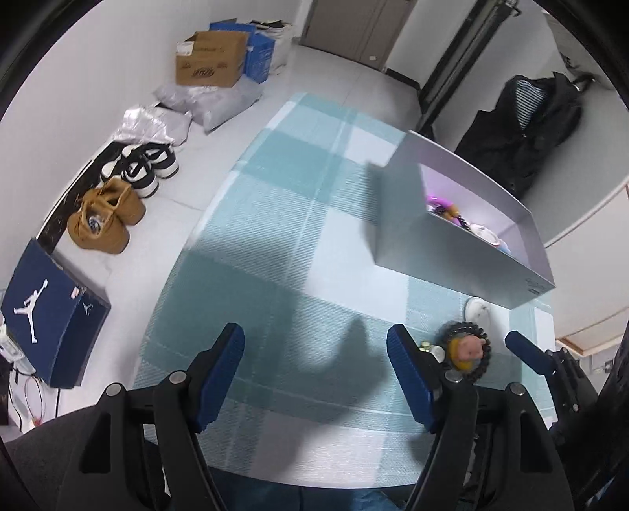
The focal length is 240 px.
is point (291,188) behind point (192,213) depth-wise
Reply YES or NO.
NO.
How far from point (192,213) is point (291,390)?
About 63.6 centimeters.
If I'm looking through this camera, how far away is point (259,263)?
Approximately 14.6 centimeters.
please estimate depth for point (276,412)
Around 11.2 centimeters.
Work out how far point (226,416) is from the camera's viewpoint.
10.3 centimeters or so.
What's the camera depth reading for point (291,390)?
Close to 11.9 centimeters.
What's the camera depth reading for point (342,177)?
Roughly 20.3 centimeters from the viewpoint.
Not the pixel distance, the real one: how far is point (226,416) from point (276,412)?
The distance is about 2.7 centimeters.
